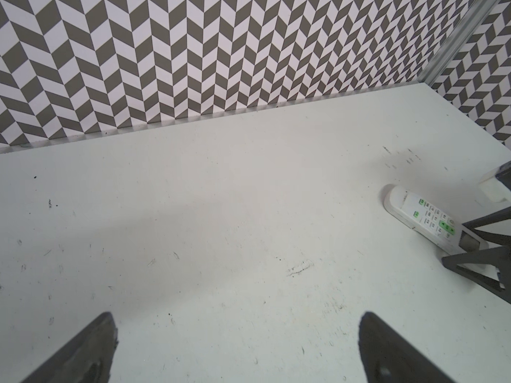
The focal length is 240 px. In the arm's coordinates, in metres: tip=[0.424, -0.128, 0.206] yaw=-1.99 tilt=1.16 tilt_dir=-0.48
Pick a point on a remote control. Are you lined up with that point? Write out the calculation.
Remote control: at (422, 217)
Going straight down, the gripper lands at: (206, 373)
Error right in the image ≈ 0.317 m
Error up in the image ≈ 0.182 m
Image right, in the arm's axes = (cos(yaw), sin(yaw)) = (cos(-1.99), sin(-1.99)) = (-0.407, -0.913)
Image up, in the arm's axes = (-sin(yaw), cos(yaw)) = (0.913, -0.407)
Move = error right · image right + error up · image up = 0.317 · (-0.407, -0.913) + 0.182 · (0.913, -0.407) = (0.037, -0.363) m
Goal = tip + move = (0.424, -0.128) + (0.037, -0.363) = (0.461, -0.491) m
Distance to move = √(0.037² + (-0.363)²) = 0.365 m
Lined up (within 0.02 m)? 0.365 ≥ 0.02, so no
